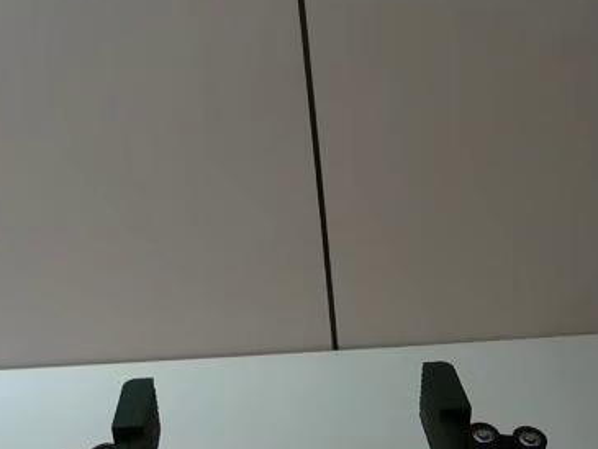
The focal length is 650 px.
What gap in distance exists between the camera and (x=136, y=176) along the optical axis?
1.574 ft

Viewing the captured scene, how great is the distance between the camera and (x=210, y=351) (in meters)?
0.553

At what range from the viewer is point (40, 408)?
1.694ft

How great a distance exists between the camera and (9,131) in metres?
0.467

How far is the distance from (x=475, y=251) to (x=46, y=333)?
36.6 cm

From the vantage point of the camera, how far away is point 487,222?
48.3 centimetres

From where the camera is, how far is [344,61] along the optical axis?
430mm

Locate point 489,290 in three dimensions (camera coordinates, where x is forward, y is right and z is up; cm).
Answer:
(51.2, 14.8, -5.1)

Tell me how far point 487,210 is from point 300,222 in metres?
0.138

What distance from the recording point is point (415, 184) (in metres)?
0.471

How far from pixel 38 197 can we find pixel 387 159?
0.268m

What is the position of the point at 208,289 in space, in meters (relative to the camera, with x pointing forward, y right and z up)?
(0.524, -0.073, -0.052)

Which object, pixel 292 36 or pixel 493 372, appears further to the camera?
pixel 493 372

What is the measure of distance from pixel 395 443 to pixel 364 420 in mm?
30

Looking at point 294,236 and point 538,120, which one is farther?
point 294,236

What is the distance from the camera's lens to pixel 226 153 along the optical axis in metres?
0.467

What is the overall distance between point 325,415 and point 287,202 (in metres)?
0.160

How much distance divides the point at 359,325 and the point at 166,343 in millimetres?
165

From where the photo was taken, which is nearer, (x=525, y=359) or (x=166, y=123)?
(x=166, y=123)

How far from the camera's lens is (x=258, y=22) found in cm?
42.1

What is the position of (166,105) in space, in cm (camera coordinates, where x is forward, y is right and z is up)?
(45.2, -9.4, 8.5)
